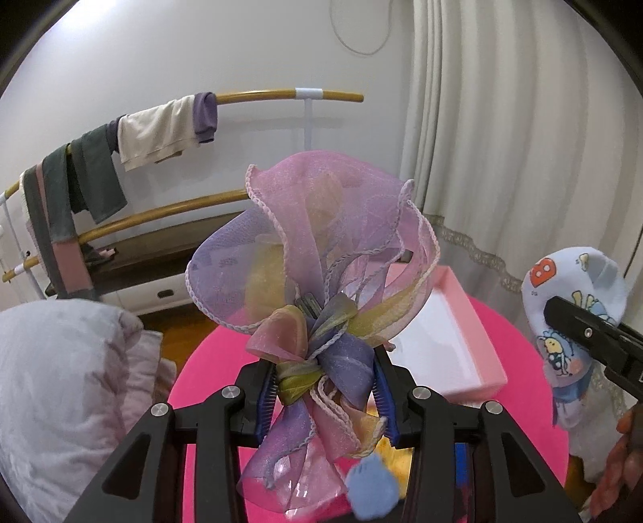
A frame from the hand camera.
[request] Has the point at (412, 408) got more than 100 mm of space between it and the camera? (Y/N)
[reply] N
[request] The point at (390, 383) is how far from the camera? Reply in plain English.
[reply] 80 mm, roughly.
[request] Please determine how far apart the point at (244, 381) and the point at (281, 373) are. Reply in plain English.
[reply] It's about 16 mm.
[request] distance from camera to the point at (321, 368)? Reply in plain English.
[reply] It's about 92 mm away.
